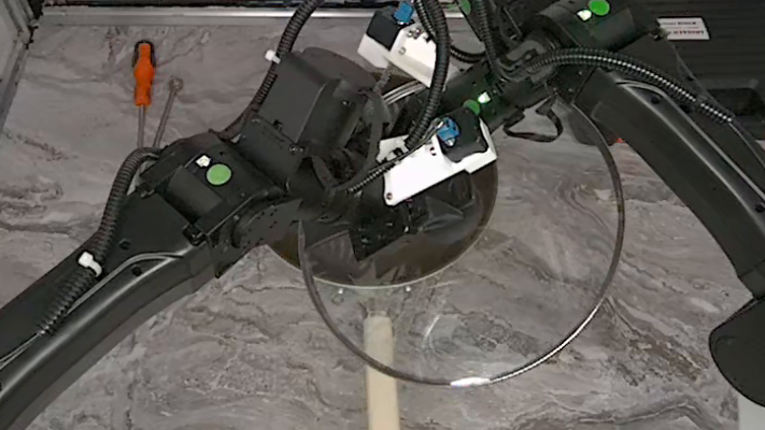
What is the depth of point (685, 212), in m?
0.549
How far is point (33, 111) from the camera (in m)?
1.141
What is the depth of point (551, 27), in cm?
56.2
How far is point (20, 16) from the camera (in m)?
1.231
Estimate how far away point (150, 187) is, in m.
0.508
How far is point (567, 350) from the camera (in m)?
0.911
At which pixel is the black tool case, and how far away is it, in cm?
(751, 27), 113.4 cm
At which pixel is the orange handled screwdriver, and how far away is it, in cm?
(144, 70), 115.0 cm
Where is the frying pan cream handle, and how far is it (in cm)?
(379, 335), 83.3 cm
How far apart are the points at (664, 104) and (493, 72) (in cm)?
15.5
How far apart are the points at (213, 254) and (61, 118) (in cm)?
71.5
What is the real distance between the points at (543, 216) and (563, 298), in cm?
11.4
